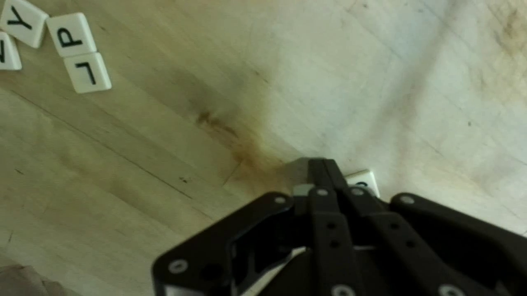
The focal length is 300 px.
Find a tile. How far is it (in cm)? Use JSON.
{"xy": [68, 27], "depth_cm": 14.8}
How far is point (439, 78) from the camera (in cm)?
15.3
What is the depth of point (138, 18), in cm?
14.9
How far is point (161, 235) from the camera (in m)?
0.199
